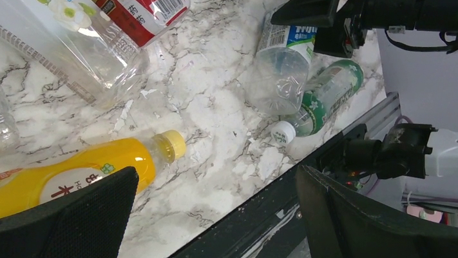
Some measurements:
If the wrist rolled 180 degrees so the camera is upside down, would the marble show up to the left or right of the green bottle seen at <330, 88>? right
Scanning the photo from the right edge inward, does the marble show up earlier than the green bottle seen at <330, 88>? no
Someone says the yellow bottle seen at <20, 188> is farther from the camera than the marble. Are they right? no
Which half of the photo, left or right, would you crop off to keep the yellow bottle seen at <20, 188>? right
Treating the picture as a map oriented with south at the top, which is further south: the marble or the yellow bottle seen at <20, 188>? the marble
To get the yellow bottle seen at <20, 188> out of the picture by the shortest sideways route, do I slide it left or right? left
